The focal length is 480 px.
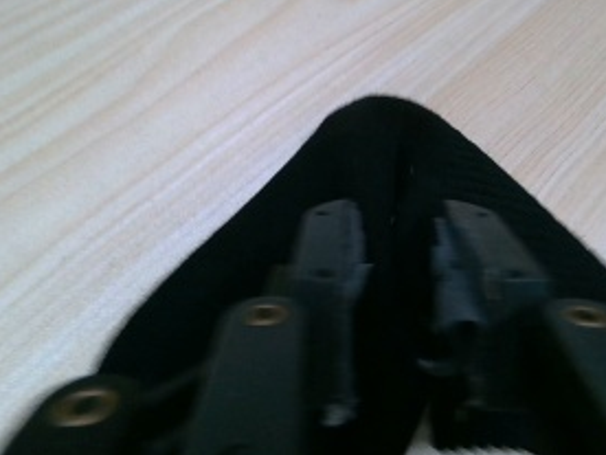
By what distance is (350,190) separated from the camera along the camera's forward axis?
0.383 ft

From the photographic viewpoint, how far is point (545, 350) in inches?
2.56

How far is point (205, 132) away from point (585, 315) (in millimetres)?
123

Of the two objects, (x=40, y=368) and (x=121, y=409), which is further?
(x=40, y=368)

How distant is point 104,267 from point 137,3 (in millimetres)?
101

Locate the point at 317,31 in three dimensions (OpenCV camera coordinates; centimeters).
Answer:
(0.6, -7.3, 17.6)

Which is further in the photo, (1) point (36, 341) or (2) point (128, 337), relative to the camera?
(1) point (36, 341)

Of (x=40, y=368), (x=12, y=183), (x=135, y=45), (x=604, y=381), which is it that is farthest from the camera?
(x=135, y=45)

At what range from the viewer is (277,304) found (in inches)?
2.84

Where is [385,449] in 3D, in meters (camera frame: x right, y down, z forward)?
(0.016, 0.043, 0.092)

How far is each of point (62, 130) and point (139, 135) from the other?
2.3cm

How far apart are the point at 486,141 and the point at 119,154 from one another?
11.9 cm

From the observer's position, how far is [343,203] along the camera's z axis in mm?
103

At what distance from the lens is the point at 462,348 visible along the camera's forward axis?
0.084 metres

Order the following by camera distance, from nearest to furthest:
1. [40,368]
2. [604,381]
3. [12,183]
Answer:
1. [604,381]
2. [40,368]
3. [12,183]

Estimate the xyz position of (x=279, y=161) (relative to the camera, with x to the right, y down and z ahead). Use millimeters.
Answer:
(-7, -21, 152)

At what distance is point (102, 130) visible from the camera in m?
0.155

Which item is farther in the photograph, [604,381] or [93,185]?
[93,185]

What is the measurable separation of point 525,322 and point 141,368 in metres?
0.071

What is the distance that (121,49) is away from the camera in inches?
6.63

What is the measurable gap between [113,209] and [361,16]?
0.114m

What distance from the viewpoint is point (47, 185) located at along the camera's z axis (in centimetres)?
14.7

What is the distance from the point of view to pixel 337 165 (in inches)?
4.99
